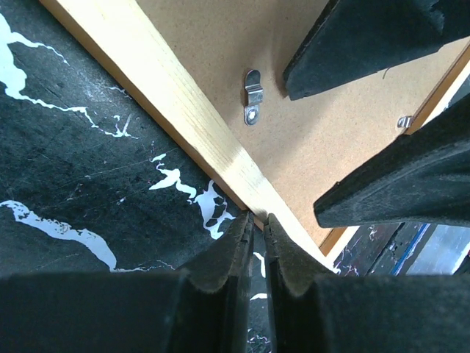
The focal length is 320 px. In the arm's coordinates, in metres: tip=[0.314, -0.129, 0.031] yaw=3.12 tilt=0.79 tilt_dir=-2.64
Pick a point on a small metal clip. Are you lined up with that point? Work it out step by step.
Small metal clip: pixel (252, 76)
Where the gripper would land if lowered vertically: (235, 202)
Offset right in the image ≈ 0.002 m
Offset up in the image ≈ 0.063 m
Image right, in the arm's axes = (cos(yaw), sin(yaw)) = (cos(3.12), sin(3.12)) = (-1.000, 0.022)
Image up, in the arm's axes = (-sin(yaw), cos(yaw)) = (-0.022, -1.000)
Move = offset right × image right + offset up × image up = 0.002 × (-1.000, 0.022) + 0.063 × (-0.022, -1.000) = (-0.003, -0.063) m
Goal = tip + move = (0.314, -0.129) + (-0.003, -0.063) = (0.311, -0.192) m
Distance to move = √((-0.003)² + (-0.063)²) = 0.063 m
Lined up (within 0.02 m)? 0.063 ≥ 0.02, so no
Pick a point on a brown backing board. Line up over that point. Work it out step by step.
Brown backing board: pixel (318, 134)
Where the gripper would land if lowered vertically: (235, 202)
Offset right in the image ≈ 0.047 m
Offset up in the image ≈ 0.028 m
Image right, in the arm's axes = (cos(yaw), sin(yaw)) = (cos(3.12), sin(3.12)) = (-1.000, 0.022)
Image up, in the arm's axes = (-sin(yaw), cos(yaw)) = (-0.022, -1.000)
Move = offset right × image right + offset up × image up = 0.047 × (-1.000, 0.022) + 0.028 × (-0.022, -1.000) = (-0.048, -0.027) m
Goal = tip + move = (0.314, -0.129) + (-0.048, -0.027) = (0.266, -0.156) m
Distance to move = √((-0.048)² + (-0.027)²) = 0.055 m
Lined up to begin with (within 0.02 m)? 0.055 ≥ 0.02, so no
